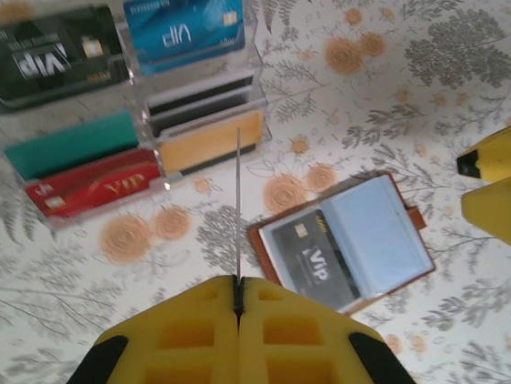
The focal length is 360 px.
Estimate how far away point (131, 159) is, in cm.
26.7
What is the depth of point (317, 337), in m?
0.067
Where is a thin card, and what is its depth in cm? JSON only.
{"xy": [317, 269], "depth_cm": 31.1}
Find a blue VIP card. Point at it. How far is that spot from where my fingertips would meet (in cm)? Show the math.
Where the fingertips would meet: pixel (238, 295), depth ≈ 9.4 cm
Blue VIP card: pixel (180, 26), depth ≈ 25.1 cm
Forward = object depth - fingertip depth = 25.1 - 9.4 = 15.7 cm
Right of the fingertips ≈ -3.8 cm
Down from the fingertips ≈ -13.3 cm
Total distance = √(forward² + right² + down²) = √(15.7² + (-3.8)² + (-13.3)²) = 20.9 cm
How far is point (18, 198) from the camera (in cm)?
29.1
